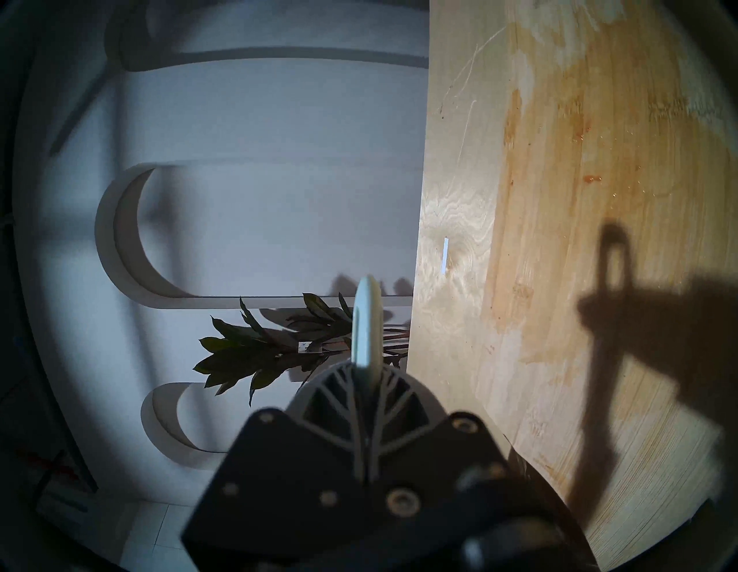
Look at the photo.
Pixel [135, 283] farther than pixel [593, 495] by? I need it in m. Use a full sentence.

Along the depth axis, pixel [135, 283] lies beyond pixel [593, 495] by 1.44 m.

Estimate the extra distance from the camera to pixel [157, 106] compared with pixel [633, 298]. I need it in m. Use a full sentence.

The additional distance from the camera to pixel [157, 106], beyond pixel [633, 298], is 1.09 m.

Check if pixel [212, 240] is closer to camera than pixel [213, 128].

no

Could you check if pixel [264, 100] is closer to the camera than 0.6 m?

no

